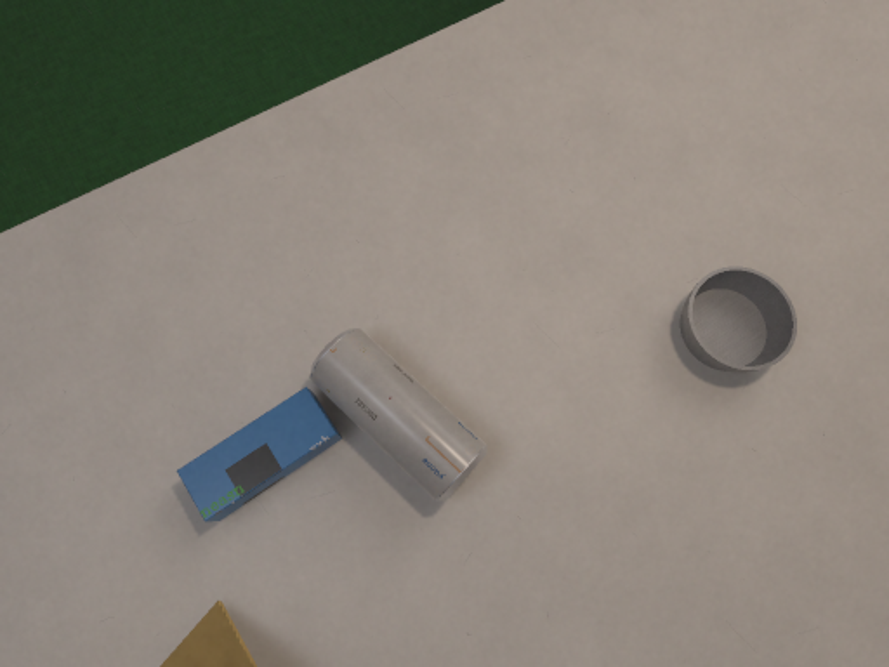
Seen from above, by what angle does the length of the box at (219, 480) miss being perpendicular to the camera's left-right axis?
52 deg
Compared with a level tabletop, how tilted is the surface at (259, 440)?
0 deg
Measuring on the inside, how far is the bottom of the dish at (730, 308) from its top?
28 mm
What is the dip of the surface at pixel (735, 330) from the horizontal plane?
0 deg
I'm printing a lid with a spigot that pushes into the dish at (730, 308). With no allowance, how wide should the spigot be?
77 mm
